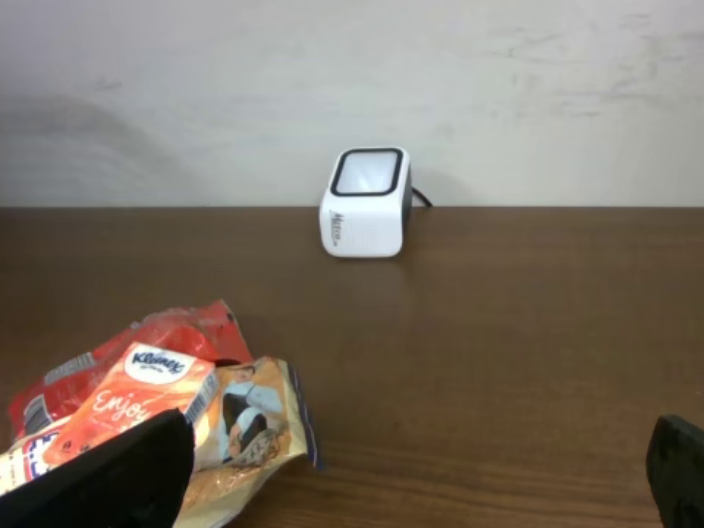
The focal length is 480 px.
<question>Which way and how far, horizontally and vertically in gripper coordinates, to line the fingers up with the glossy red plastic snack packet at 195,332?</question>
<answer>It's 15.9 cm to the left and 11.3 cm down in the gripper's frame.</answer>
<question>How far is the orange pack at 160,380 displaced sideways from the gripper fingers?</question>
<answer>14.2 cm to the left or so.</answer>
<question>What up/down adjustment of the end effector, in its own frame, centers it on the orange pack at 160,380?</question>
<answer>The up/down move of the end effector in its own frame that lines it up with the orange pack at 160,380 is 9.6 cm down.</answer>
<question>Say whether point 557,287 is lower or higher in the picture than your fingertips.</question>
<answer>Point 557,287 is higher in the picture.</answer>
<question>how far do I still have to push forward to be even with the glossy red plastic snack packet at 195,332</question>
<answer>Approx. 21.2 cm.</answer>
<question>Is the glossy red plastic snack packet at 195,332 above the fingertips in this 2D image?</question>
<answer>Yes.</answer>
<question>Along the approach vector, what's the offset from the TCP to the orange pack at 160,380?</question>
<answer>13.7 cm ahead.</answer>
